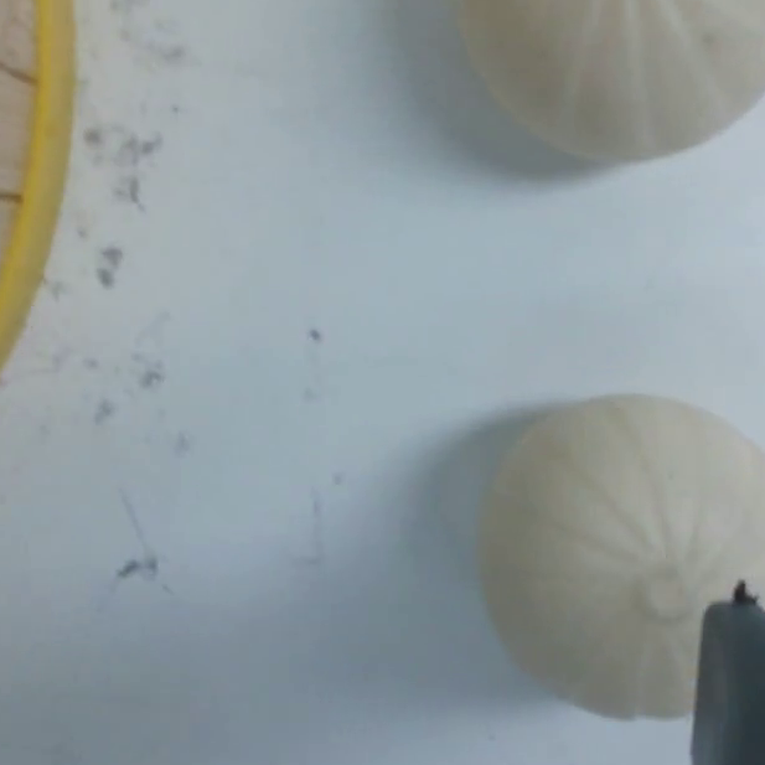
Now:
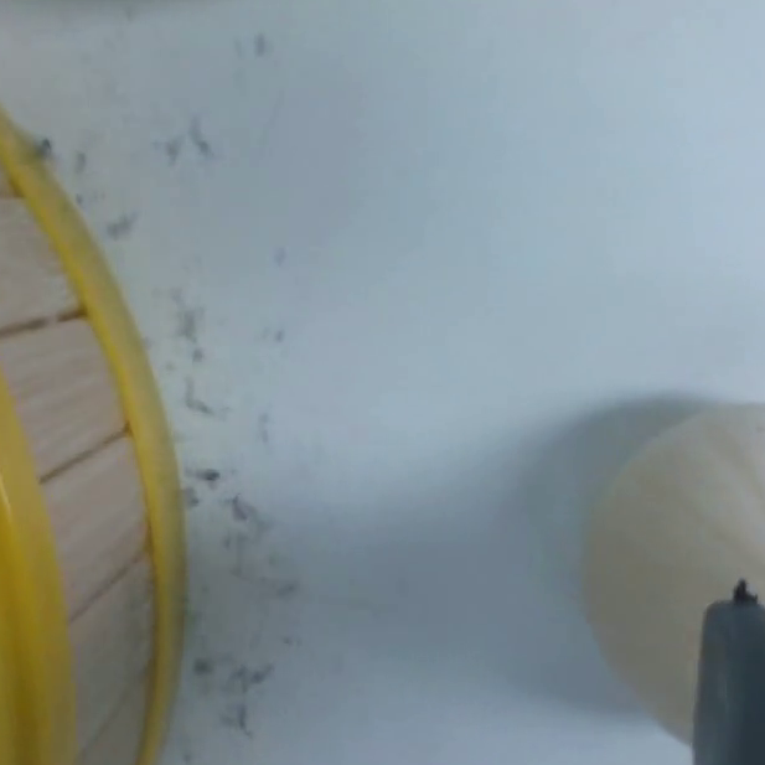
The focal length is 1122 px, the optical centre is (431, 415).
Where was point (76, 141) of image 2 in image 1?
out of view
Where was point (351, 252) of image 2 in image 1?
out of view
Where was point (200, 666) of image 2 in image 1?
[92, 135]
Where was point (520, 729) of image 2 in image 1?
[404, 193]
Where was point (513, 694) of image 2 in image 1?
[398, 157]
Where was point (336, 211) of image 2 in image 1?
out of view
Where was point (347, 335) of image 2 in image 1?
out of view
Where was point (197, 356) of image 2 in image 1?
out of view
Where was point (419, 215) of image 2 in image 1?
out of view
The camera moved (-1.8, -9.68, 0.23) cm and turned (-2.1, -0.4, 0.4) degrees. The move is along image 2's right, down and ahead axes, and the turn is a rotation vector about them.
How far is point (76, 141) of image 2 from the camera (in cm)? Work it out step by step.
Match in image 1: out of view, so can't triangulate
Depth by eye ≈ 18.0 cm
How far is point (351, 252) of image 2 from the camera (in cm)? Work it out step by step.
Match in image 1: out of view, so can't triangulate
Depth by eye ≈ 17.9 cm
